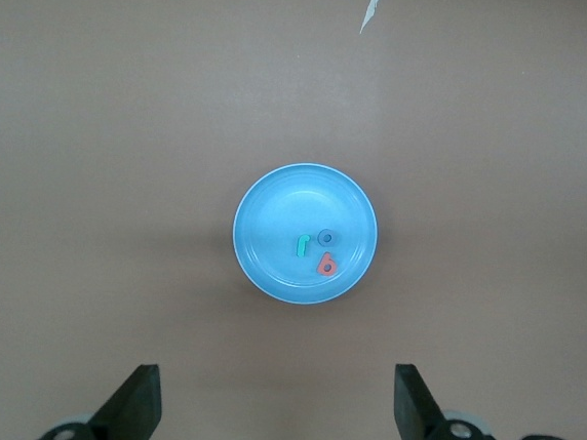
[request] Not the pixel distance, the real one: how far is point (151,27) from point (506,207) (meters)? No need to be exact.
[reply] I get 0.55 meters.
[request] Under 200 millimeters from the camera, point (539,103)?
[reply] nope
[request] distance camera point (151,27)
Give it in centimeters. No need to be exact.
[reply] 53 centimeters from the camera.
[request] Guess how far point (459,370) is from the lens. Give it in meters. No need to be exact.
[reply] It's 0.61 meters away.
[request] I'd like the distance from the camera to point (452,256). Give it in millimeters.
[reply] The camera is 578 millimeters from point (452,256).
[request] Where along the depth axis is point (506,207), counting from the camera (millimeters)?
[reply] Roughly 567 millimeters.
